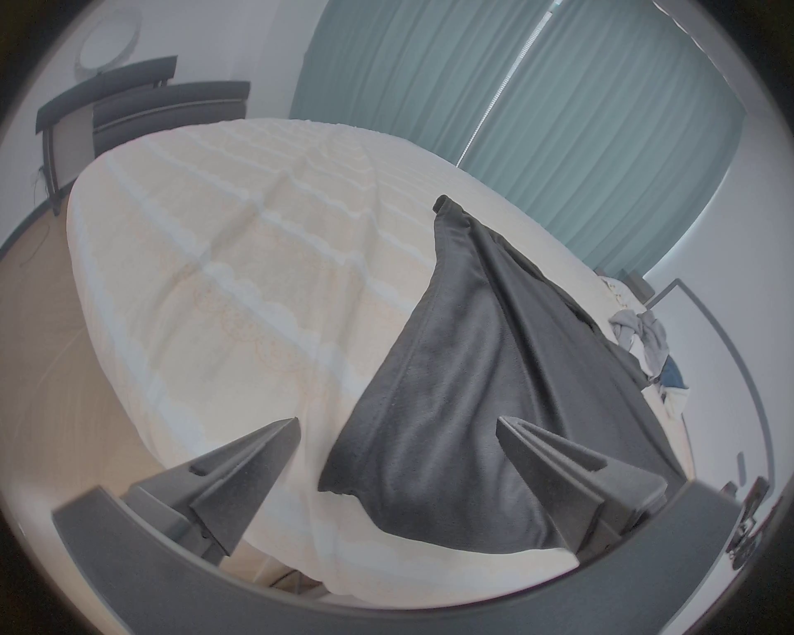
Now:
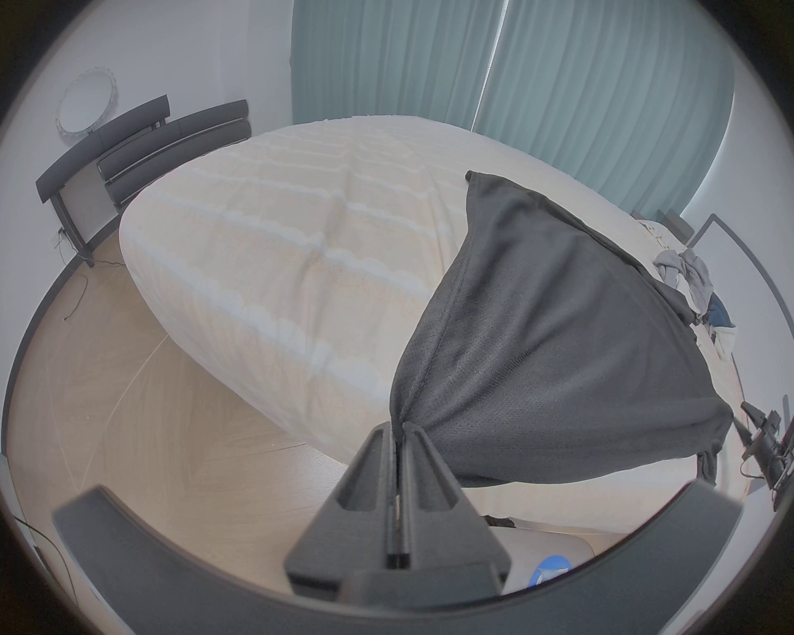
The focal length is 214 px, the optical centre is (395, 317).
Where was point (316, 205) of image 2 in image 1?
[228, 207]
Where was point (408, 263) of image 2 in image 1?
[290, 293]
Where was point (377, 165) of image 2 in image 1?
[325, 174]
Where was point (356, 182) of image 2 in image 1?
[288, 188]
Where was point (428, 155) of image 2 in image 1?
[391, 175]
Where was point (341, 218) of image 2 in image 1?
[244, 226]
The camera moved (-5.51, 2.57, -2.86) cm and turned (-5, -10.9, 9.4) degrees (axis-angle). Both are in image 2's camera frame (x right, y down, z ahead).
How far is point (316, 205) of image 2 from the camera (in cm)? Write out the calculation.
Match in image 1: (228, 207)
Lens distortion: too large to triangulate
Estimated depth: about 19.7 cm
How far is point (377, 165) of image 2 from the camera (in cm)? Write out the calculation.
Match in image 1: (325, 174)
Lens distortion: too large to triangulate
Estimated depth: about 28.4 cm
